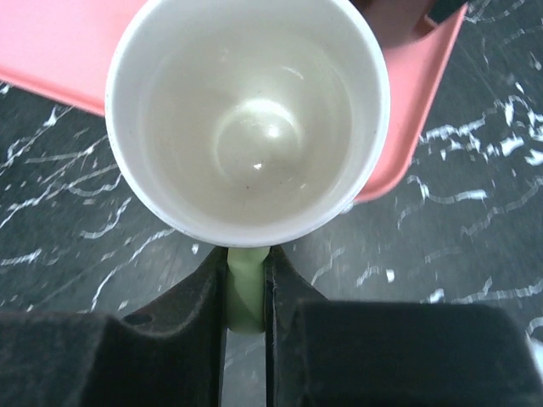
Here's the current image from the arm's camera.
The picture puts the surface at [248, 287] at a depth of 121 mm.
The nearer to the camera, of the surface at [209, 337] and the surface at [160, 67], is the surface at [209, 337].
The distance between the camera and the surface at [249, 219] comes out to 121 mm.
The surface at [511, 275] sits 234 mm from the camera.
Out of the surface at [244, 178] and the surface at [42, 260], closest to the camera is the surface at [244, 178].
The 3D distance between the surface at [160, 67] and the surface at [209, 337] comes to 83 mm.
